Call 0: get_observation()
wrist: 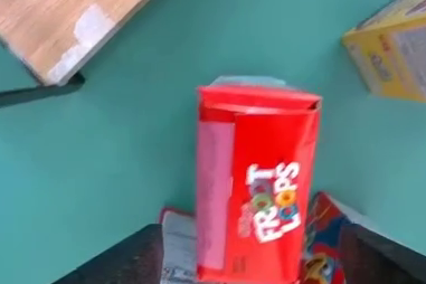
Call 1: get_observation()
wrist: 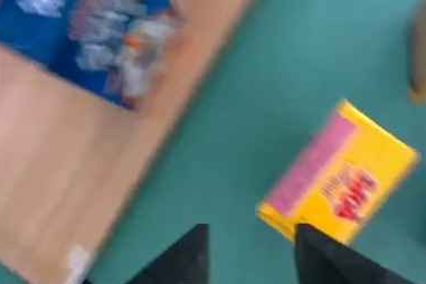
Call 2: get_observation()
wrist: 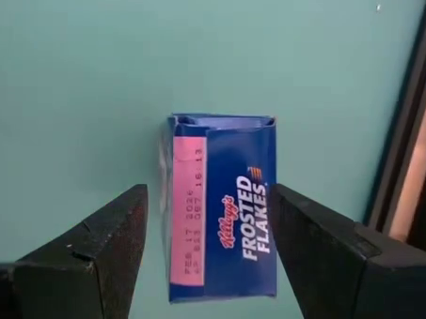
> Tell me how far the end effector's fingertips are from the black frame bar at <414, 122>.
about 0.215 meters
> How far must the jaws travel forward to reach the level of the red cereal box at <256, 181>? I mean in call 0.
about 0.029 meters
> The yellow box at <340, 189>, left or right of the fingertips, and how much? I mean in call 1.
right by 0.045 meters
